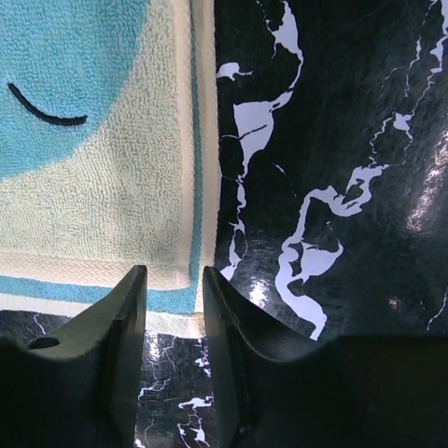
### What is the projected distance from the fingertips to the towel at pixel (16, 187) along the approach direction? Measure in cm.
3.4cm

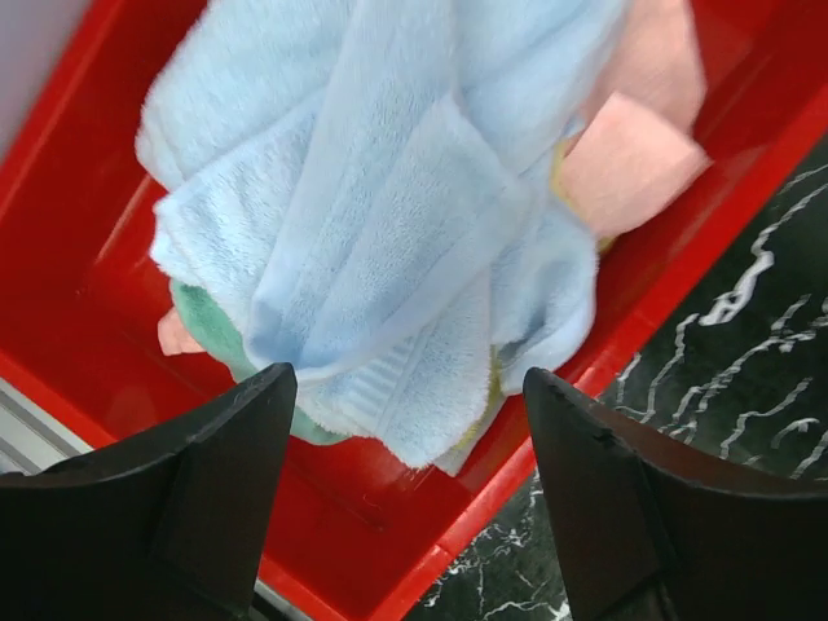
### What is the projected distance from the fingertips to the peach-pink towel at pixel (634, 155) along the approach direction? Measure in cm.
12.9cm

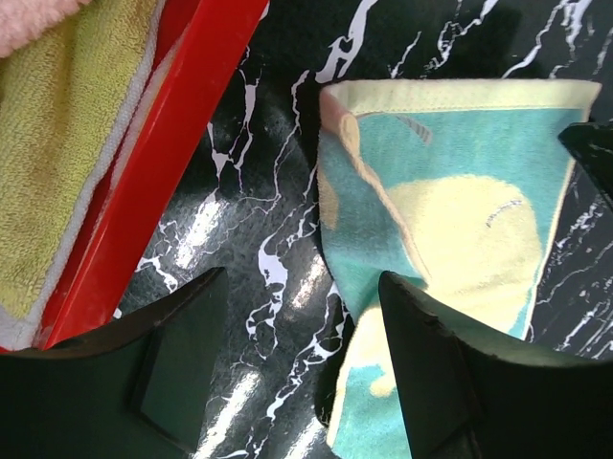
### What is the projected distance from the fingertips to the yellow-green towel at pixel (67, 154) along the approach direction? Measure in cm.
3.6cm

